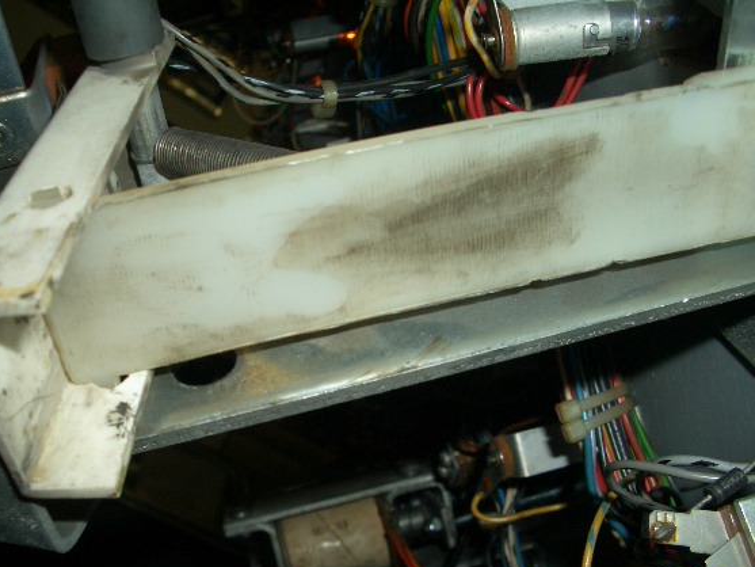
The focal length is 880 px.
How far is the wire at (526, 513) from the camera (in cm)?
26.0
